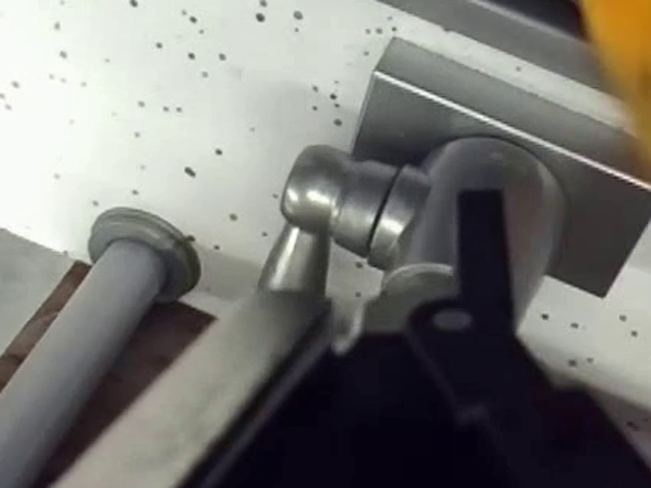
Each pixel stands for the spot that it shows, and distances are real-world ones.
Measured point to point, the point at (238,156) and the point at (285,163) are 0.020 m apart.
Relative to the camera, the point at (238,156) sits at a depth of 0.449 m.
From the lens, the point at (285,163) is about 0.442 m away.
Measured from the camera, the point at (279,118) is 0.423 m away.
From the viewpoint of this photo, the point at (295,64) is 0.399 m away.
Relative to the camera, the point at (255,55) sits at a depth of 0.404 m.
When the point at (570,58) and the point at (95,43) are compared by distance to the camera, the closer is the point at (570,58).
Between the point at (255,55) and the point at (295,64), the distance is 0.016 m.
